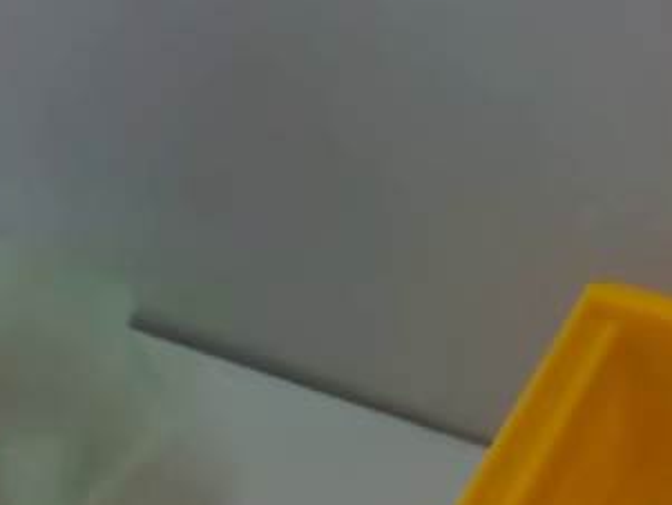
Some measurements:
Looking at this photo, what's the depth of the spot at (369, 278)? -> 0.448 meters.
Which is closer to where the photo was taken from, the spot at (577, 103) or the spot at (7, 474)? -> The spot at (577, 103).
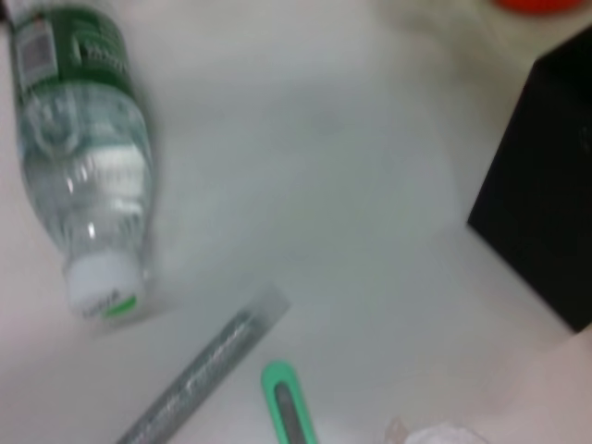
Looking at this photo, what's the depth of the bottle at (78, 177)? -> 0.252 meters.
